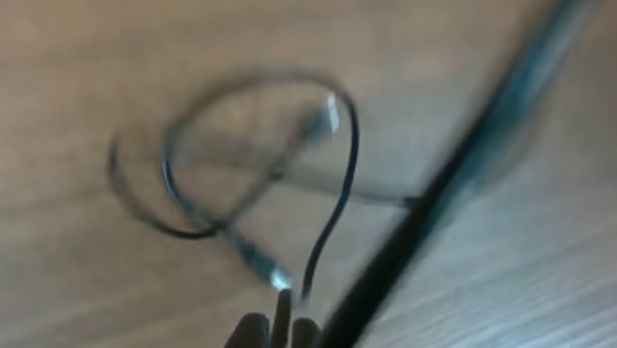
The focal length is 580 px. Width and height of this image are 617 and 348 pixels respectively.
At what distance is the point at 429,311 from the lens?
1.065 feet

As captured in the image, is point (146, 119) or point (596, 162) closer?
point (146, 119)

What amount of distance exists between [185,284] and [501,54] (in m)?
0.235

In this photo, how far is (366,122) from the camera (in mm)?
325

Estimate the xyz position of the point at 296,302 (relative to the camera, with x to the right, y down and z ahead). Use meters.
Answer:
(-0.006, 0.064, 0.298)

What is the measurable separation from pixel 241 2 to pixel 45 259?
16.1 centimetres

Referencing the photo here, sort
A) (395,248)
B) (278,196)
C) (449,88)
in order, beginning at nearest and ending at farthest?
(278,196) < (395,248) < (449,88)

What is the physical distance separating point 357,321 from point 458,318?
0.062m

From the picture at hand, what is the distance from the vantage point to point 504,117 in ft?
1.178

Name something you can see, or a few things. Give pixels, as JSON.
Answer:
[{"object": "blurred cord", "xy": [499, 122]}]

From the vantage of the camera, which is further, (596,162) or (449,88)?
(596,162)

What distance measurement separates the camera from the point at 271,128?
304mm

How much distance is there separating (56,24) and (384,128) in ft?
0.588

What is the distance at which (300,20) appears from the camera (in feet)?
1.040

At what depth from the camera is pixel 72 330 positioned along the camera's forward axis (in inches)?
10.20

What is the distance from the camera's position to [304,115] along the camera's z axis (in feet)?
1.022

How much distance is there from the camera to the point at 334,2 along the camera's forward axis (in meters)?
0.326

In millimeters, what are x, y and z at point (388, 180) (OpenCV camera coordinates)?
(44, 3, 325)
